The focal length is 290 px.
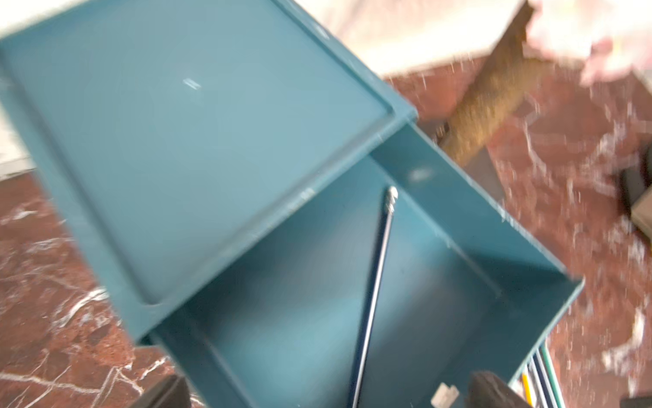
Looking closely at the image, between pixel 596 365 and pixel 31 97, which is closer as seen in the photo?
pixel 31 97

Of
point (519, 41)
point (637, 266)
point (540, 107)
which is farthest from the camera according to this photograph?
point (540, 107)

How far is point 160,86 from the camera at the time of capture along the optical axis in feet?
0.598

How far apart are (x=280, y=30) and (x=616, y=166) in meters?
0.539

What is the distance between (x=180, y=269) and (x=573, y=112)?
2.018 feet

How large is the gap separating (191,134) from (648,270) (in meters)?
0.568

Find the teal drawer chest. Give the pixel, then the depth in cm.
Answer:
[191, 146], 16.7 cm

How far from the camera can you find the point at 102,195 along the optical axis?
153mm

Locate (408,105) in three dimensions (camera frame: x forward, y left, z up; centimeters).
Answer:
(18.2, -5.1, 5.6)

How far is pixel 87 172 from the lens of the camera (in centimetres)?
15.8

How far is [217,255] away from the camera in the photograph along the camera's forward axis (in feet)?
0.466

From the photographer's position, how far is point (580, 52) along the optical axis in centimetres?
17.8

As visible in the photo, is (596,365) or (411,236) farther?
(596,365)

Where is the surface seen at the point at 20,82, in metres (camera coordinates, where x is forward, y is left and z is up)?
(0.178, 0.181, 0.067)

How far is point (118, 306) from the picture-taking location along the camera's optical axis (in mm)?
131

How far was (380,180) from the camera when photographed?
24.0 centimetres

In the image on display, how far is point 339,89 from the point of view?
0.189 meters

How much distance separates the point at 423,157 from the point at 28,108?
0.240 m
